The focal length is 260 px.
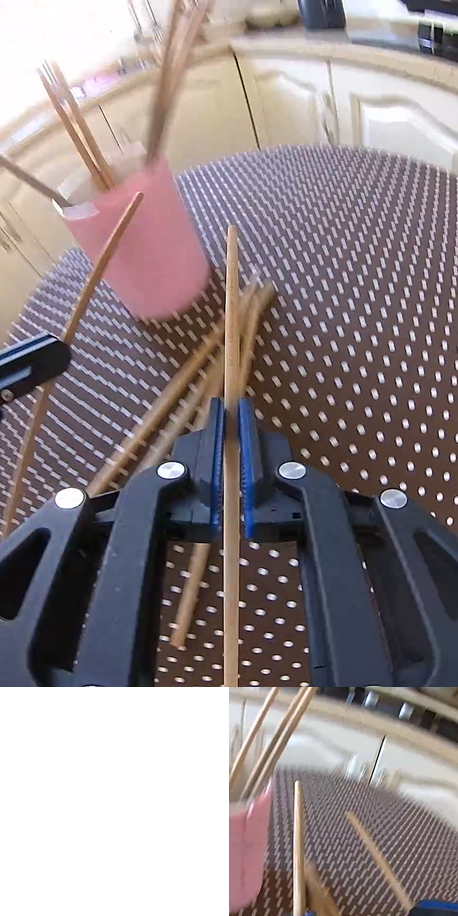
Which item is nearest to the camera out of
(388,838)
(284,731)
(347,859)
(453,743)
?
(284,731)

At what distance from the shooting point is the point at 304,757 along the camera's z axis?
0.717 meters

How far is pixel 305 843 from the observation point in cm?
29.8

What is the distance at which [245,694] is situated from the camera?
26.36 inches

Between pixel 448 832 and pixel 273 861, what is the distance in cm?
30.2

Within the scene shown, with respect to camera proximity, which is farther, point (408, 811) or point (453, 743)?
point (453, 743)

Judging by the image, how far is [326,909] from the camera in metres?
0.225

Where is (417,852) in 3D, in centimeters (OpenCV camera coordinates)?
(10.4, 6.6, 34.7)

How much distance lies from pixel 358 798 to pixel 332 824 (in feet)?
0.323

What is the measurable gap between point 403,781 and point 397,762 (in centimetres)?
5.2

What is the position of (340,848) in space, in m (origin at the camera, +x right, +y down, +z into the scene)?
(-0.004, 0.055, 0.307)

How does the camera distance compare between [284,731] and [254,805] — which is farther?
[284,731]

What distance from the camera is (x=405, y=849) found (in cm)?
34.3

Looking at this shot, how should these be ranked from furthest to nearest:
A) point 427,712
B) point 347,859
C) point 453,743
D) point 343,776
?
point 427,712 → point 453,743 → point 343,776 → point 347,859

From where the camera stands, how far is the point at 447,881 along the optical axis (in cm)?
31.4

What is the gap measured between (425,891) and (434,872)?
44mm

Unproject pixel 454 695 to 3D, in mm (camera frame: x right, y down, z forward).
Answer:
(323, -312, 659)

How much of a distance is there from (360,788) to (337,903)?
0.252 m

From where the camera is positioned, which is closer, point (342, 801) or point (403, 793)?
point (342, 801)

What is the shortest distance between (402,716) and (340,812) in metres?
0.434

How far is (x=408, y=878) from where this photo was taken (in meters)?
0.296

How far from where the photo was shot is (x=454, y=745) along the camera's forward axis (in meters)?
0.652

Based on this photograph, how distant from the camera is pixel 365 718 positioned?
61.9 centimetres
